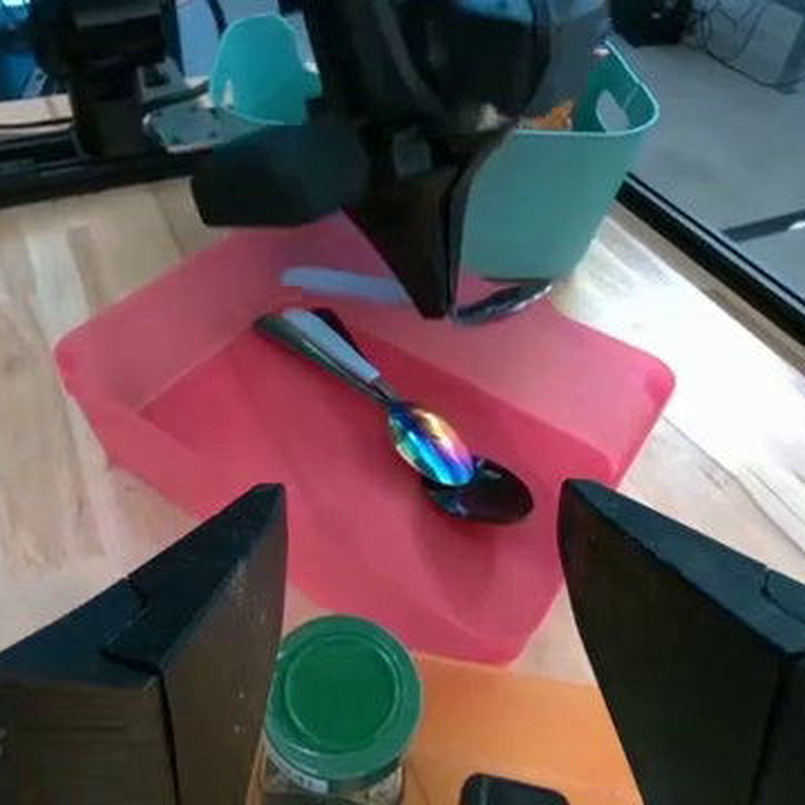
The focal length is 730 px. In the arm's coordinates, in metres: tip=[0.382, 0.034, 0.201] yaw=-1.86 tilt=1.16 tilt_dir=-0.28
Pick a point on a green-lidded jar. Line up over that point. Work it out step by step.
Green-lidded jar: pixel (341, 694)
Where the gripper would land: below the image
Offset right in the image: about -0.021 m
Offset up in the image: about 0.020 m
Image right, in the arm's axes = (cos(yaw), sin(yaw)) = (cos(-1.86), sin(-1.86)) = (-0.285, -0.958)
Image up, in the arm's axes = (-sin(yaw), cos(yaw)) = (0.958, -0.285)
Move = offset right * image right + offset up * image up = -0.021 * (-0.285, -0.958) + 0.020 * (0.958, -0.285) = (0.025, 0.014) m
Goal = tip + move = (0.382, 0.034) + (0.025, 0.014) = (0.407, 0.048) m
Length of the move = sqrt(0.025^2 + 0.014^2) = 0.029 m
Lined up before the move (within 0.02 m)? 0.029 >= 0.02, so no
